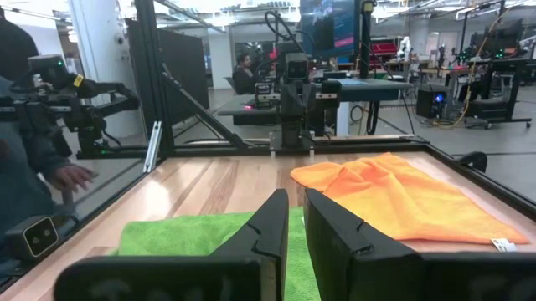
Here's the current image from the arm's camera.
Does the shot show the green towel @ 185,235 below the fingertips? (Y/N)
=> Y
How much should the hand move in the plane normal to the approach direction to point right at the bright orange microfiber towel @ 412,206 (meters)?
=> right: 0.235 m; down: 0.194 m
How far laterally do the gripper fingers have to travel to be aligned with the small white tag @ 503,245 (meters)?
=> right: 0.307 m
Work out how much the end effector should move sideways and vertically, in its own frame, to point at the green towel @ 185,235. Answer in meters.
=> left: 0.132 m; down: 0.197 m
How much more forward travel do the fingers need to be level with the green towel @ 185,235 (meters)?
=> 0.230 m
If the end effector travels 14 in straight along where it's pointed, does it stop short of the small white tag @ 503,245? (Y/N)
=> N
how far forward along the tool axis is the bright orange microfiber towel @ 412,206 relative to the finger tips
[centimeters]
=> 30.5 cm
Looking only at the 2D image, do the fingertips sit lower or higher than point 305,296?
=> higher
